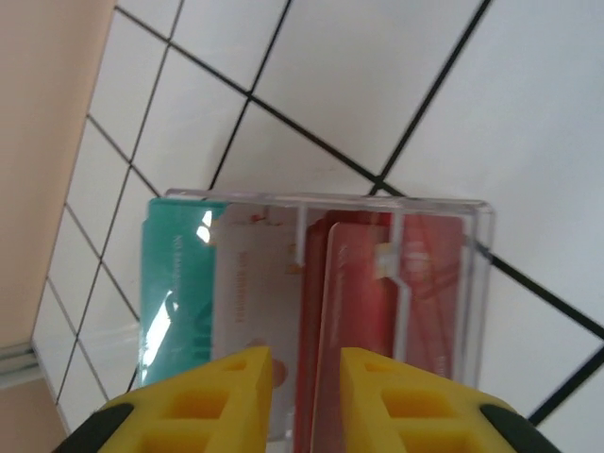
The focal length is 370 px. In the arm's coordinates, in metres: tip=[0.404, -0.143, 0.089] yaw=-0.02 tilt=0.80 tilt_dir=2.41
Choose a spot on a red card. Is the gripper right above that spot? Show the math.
Red card: pixel (429, 283)
Spot straight below the gripper: (370, 336)
Error right in the picture ~ 0.013 m
Error up in the picture ~ 0.016 m
Picture right, in the arm's axes = (cos(yaw), sin(yaw)) = (cos(-0.02), sin(-0.02)) = (1.000, -0.020)
Picture up, in the arm's axes = (-sin(yaw), cos(yaw)) = (0.020, 1.000)
Move = error right * picture right + error up * picture up = 0.013 * (1.000, -0.020) + 0.016 * (0.020, 1.000) = (0.013, 0.016) m
Goal = tip + move = (0.404, -0.143) + (0.013, 0.016) = (0.417, -0.127) m
Distance to move = sqrt(0.013**2 + 0.016**2) = 0.021 m
Lined up (within 0.02 m)? 0.021 >= 0.02, so no
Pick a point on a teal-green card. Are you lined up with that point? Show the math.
Teal-green card: pixel (175, 283)
Spot straight below the gripper: (370, 336)
Error right in the picture ~ -0.079 m
Error up in the picture ~ 0.013 m
Picture right, in the arm's axes = (cos(yaw), sin(yaw)) = (cos(-0.02), sin(-0.02)) = (1.000, -0.020)
Picture up, in the arm's axes = (-sin(yaw), cos(yaw)) = (0.020, 1.000)
Move = error right * picture right + error up * picture up = -0.079 * (1.000, -0.020) + 0.013 * (0.020, 1.000) = (-0.079, 0.015) m
Goal = tip + move = (0.404, -0.143) + (-0.079, 0.015) = (0.325, -0.128) m
Distance to move = sqrt((-0.079)**2 + 0.015**2) = 0.080 m
Lined up (within 0.02 m)? 0.080 >= 0.02, so no
